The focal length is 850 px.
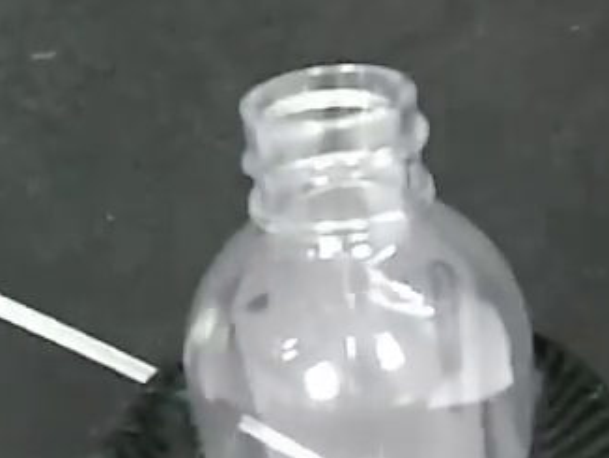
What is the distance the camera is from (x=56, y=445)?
0.527 ft

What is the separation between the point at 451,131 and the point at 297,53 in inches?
1.15

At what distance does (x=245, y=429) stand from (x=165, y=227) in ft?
0.142

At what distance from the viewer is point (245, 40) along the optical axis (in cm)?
13.2

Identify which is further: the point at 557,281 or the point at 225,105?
the point at 557,281

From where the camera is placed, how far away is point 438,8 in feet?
0.437

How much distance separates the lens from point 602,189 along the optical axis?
15.1 cm

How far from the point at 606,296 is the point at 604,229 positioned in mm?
15

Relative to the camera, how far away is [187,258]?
14.7 centimetres

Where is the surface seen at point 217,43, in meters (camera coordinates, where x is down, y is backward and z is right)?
(-0.028, -0.132, -0.013)

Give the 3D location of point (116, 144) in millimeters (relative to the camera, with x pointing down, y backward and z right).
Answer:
(-13, -137, -29)

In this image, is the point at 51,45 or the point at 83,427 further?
the point at 83,427

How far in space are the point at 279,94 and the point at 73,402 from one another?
0.068m

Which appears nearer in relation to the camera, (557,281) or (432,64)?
(432,64)

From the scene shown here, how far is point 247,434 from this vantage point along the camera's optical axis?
11.3cm

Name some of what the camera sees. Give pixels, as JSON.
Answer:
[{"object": "open bottle", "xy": [368, 301]}]

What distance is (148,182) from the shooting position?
141 mm

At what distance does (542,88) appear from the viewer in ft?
0.462
